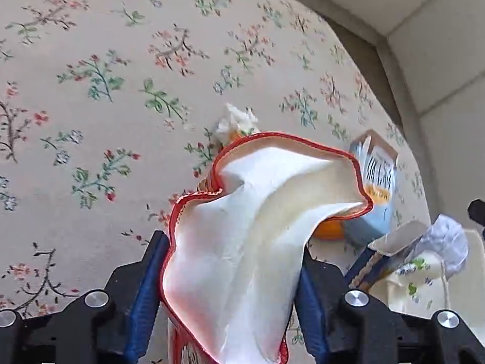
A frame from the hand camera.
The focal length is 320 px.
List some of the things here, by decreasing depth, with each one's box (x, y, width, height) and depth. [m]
- blue plastic packet: [342, 130, 55, 116], 0.313 m
- crumpled white tissue: [213, 103, 47, 43], 0.242 m

